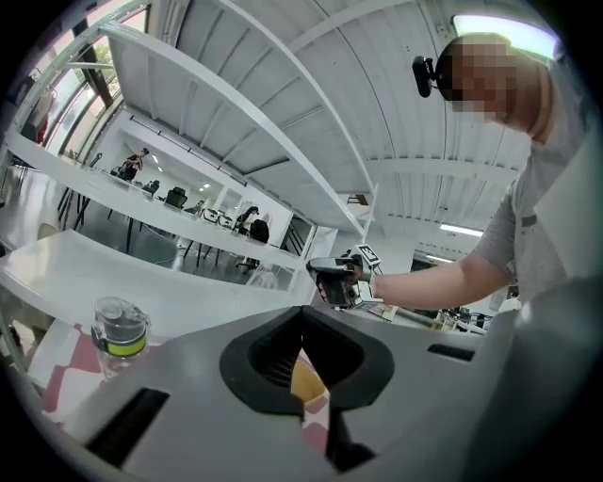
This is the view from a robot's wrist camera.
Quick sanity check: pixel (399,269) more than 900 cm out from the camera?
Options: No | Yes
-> No
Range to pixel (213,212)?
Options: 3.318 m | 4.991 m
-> 4.991 m
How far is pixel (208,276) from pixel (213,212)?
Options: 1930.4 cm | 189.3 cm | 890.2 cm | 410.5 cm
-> 410.5 cm
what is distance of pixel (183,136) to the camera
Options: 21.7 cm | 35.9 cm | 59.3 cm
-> 59.3 cm
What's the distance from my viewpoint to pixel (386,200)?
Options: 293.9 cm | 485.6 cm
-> 293.9 cm
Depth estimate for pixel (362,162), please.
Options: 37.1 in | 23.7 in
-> 37.1 in
